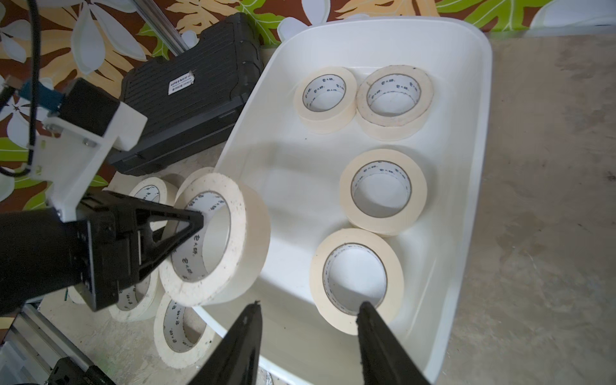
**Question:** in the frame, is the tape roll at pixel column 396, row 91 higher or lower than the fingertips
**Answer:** In the frame, the tape roll at pixel column 396, row 91 appears higher than the fingertips.

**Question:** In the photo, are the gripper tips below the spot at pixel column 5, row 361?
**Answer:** No.

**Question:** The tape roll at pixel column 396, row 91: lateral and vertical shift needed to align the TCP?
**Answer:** Just 15.8 centimetres to the right and 6.5 centimetres up.

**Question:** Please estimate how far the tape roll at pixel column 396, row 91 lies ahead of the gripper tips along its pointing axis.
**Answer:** The tape roll at pixel column 396, row 91 is 36.1 centimetres ahead.

